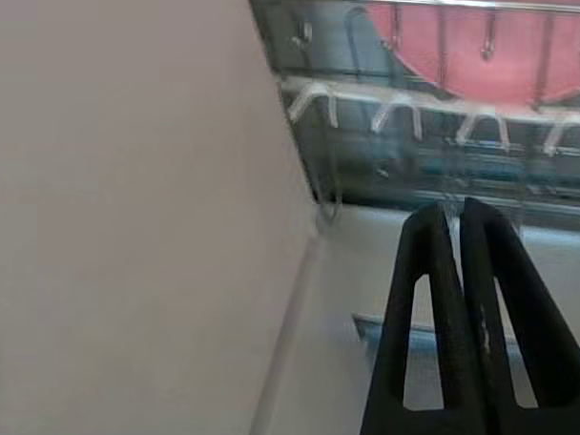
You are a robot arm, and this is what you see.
How far back from the lens is pixel (121, 270) in m? About 0.281 metres
Where along the depth axis is pixel (9, 382), counting from the camera in m? About 0.228 metres
Please estimate how far pixel (145, 366) lies from pixel (9, 382). In m, please. About 0.079 metres
Which has the larger depth value, pixel (238, 323) or pixel (145, 366)? Pixel (238, 323)
depth of pixel (13, 377)
In m, please. About 0.229 metres
Please report the distance between the lens and pixel (235, 300). In m, please. About 0.385 metres
So how far away from us is pixel (135, 321) in this picture in m? About 0.292 metres
